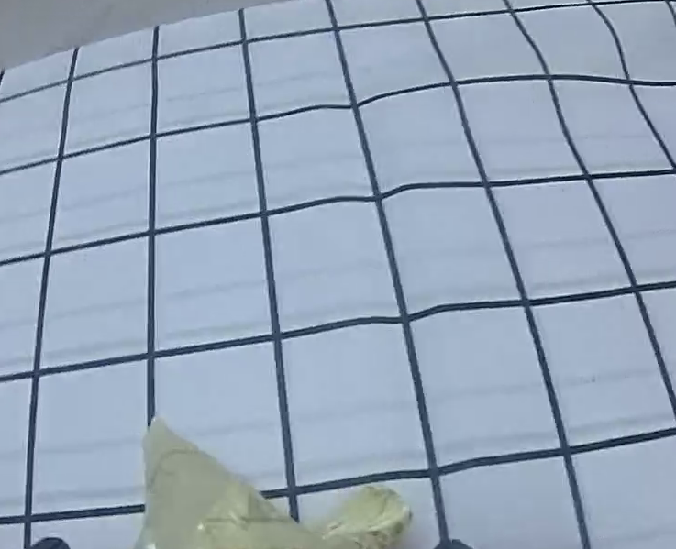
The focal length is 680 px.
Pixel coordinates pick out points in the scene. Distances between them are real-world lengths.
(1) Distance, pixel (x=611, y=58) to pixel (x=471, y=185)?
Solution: 9.9 cm
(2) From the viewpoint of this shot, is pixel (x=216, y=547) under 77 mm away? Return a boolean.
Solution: false
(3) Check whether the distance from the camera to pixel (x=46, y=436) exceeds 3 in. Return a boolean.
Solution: true
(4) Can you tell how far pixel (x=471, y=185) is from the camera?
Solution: 22.5 cm
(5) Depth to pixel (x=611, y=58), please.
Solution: 25.9 cm
